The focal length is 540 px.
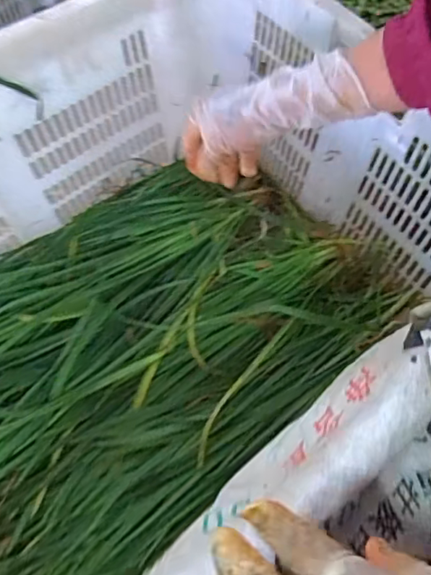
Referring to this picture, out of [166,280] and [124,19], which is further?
[166,280]

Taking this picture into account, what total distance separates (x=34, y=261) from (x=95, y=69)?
0.233 meters

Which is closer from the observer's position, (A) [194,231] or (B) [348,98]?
(B) [348,98]

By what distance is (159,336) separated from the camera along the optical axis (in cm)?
62.0

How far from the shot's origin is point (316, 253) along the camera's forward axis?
67.3 cm

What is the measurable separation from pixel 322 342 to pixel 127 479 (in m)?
0.238

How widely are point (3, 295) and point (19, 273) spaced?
3.0 centimetres

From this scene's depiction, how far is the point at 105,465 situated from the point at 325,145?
1.359 ft

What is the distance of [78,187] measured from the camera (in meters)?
0.689

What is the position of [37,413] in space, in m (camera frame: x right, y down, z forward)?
(-0.168, 0.112, 0.565)

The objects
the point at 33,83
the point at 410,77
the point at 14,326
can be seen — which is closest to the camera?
the point at 410,77

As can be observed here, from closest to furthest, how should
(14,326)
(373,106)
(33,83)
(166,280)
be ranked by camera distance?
(373,106) → (33,83) → (14,326) → (166,280)

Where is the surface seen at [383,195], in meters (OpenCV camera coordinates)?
(0.191, -0.107, 0.588)

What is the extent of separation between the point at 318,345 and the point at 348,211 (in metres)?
0.174

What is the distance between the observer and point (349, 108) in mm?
384

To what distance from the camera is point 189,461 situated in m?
0.569

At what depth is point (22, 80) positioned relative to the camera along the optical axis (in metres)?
0.505

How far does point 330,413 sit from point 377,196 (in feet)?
0.998

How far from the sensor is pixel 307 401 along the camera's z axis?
1.955 ft

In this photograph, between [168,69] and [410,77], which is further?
[168,69]

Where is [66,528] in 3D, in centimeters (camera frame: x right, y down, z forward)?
(-13.3, 20.8, 55.4)

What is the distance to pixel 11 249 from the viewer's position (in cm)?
68.4

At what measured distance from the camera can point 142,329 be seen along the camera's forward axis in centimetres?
61.7
